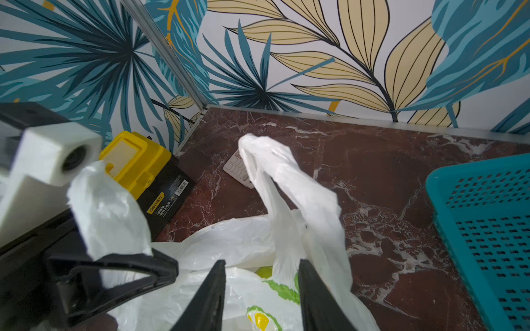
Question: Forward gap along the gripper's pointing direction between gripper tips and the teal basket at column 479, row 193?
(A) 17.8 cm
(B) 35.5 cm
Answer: (A) 17.8 cm

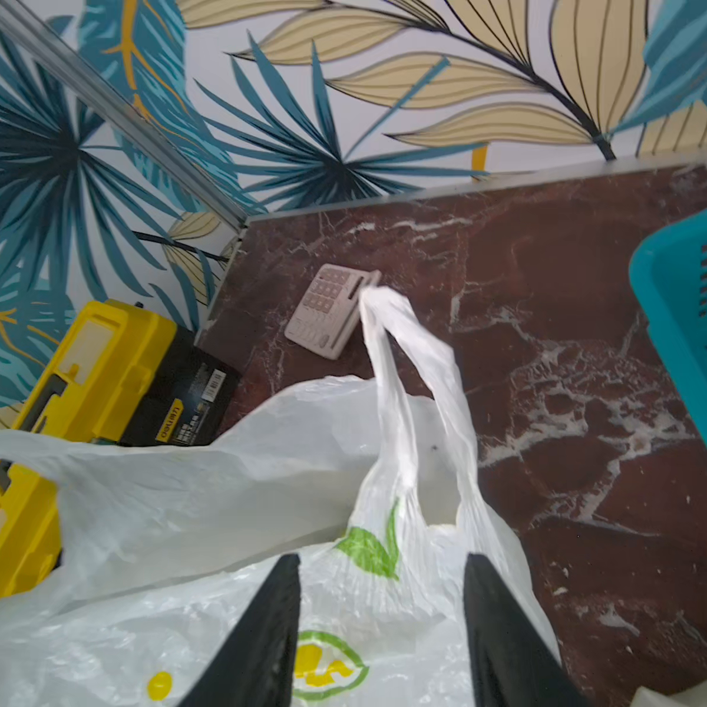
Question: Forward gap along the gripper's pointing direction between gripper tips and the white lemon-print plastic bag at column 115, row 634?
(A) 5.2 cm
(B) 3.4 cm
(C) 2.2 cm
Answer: (A) 5.2 cm

